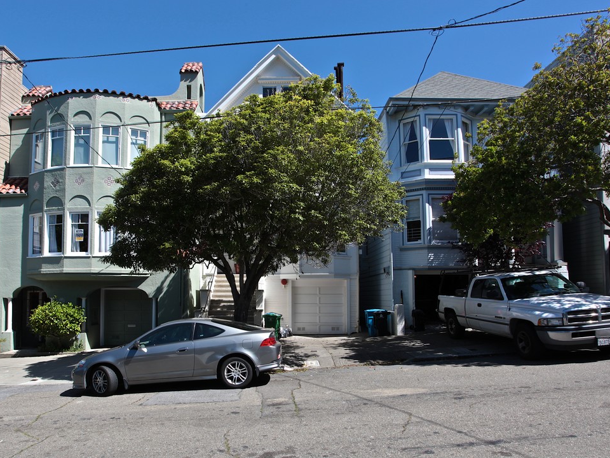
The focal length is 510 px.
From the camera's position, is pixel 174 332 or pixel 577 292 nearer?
pixel 174 332

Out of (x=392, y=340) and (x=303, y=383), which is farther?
(x=392, y=340)

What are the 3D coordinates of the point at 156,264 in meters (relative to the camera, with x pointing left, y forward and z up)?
(3.49, 11.96, -0.83)

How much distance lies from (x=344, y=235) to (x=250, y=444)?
612 centimetres

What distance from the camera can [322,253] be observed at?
484 inches

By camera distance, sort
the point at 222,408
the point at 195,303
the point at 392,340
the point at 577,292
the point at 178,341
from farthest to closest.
the point at 195,303 > the point at 392,340 > the point at 577,292 > the point at 178,341 > the point at 222,408

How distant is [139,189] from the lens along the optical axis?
37.0ft

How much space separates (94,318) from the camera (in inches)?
715

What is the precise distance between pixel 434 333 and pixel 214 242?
8.47 m

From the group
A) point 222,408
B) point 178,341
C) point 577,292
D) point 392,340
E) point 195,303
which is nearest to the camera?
point 222,408

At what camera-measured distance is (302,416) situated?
23.2 feet

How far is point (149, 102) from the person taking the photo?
59.3 feet

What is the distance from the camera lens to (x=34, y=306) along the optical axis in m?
18.6

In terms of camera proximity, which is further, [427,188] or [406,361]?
[427,188]

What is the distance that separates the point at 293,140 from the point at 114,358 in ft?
18.3

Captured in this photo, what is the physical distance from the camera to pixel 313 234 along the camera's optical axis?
37.1 feet

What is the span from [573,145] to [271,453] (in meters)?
10.1

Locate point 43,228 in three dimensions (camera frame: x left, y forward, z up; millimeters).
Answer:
(8729, 16812, 13)

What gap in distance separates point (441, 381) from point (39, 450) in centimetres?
644

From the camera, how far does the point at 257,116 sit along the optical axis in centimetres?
1083

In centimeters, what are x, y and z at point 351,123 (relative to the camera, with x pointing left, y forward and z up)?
(-107, 1193, 244)

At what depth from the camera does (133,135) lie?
57.5ft

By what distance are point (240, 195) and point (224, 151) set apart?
1.00 meters
